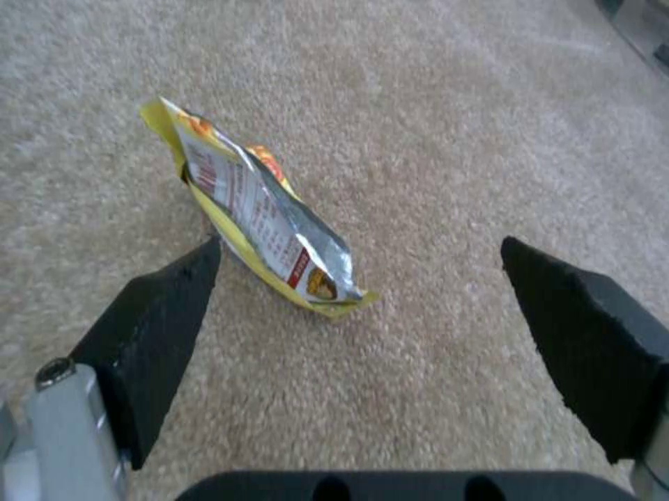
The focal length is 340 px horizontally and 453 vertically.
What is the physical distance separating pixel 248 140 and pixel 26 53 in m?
0.139

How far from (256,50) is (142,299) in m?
0.227

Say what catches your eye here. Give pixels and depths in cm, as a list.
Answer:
- wrapper [264,223]: 16.1 cm

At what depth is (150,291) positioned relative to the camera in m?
0.086

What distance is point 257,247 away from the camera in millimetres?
166

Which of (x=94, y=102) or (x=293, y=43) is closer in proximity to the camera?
(x=94, y=102)

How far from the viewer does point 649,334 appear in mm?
75

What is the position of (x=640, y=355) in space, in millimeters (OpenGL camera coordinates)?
(67, -17, -73)

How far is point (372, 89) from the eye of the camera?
0.298 metres

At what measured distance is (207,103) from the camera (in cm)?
22.9

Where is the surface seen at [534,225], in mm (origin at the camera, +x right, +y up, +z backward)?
(174, 16, -291)

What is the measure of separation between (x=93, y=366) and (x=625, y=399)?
0.116 m

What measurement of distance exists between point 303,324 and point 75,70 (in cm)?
19.0

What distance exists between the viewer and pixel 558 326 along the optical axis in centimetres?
9.6

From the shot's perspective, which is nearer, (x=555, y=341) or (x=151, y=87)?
(x=555, y=341)

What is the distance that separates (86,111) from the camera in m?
0.201

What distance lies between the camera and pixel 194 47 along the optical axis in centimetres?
24.8

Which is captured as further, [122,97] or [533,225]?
[533,225]
